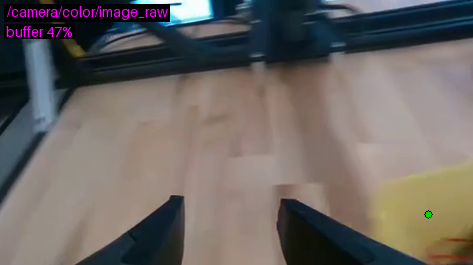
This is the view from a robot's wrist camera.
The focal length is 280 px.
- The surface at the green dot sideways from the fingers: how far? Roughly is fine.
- Right by 145 mm
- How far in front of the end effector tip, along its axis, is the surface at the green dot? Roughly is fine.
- About 76 mm
